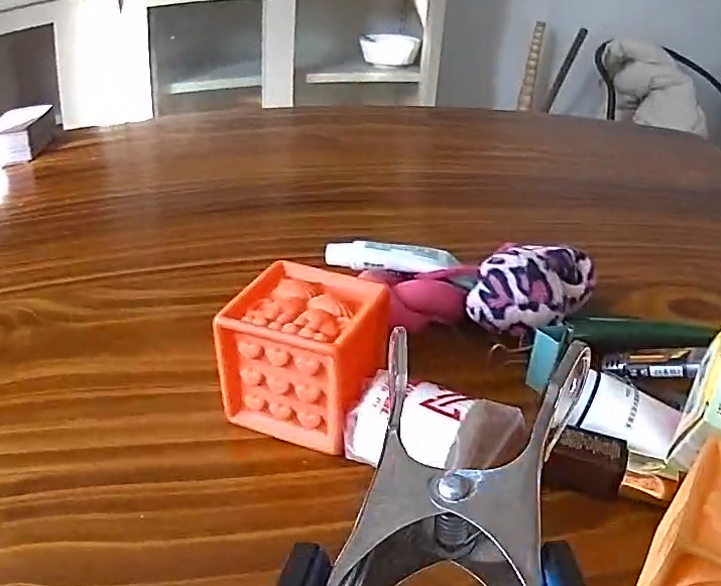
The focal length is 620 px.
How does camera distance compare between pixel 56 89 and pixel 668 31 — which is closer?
pixel 56 89

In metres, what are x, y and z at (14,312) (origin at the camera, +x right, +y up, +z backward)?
(-0.212, -0.004, -0.339)

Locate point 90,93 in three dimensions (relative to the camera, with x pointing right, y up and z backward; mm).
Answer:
(-692, 529, -1433)

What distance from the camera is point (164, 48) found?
4.883 ft

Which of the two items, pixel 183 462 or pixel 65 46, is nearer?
pixel 183 462

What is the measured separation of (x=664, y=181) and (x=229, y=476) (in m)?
0.55

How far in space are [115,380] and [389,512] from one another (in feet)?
0.71

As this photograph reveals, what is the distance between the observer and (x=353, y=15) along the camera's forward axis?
5.752ft

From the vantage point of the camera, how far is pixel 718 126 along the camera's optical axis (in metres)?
2.19

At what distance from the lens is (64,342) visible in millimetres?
314

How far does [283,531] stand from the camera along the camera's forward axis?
215 millimetres

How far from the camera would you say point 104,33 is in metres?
1.36

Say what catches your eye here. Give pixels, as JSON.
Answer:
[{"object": "shiny metal spring clip", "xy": [441, 554]}]

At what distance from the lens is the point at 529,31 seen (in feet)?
6.47

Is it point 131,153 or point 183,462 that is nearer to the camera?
point 183,462

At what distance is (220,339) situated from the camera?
23.8 cm

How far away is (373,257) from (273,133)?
1.171ft

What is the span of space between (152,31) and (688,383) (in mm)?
1529
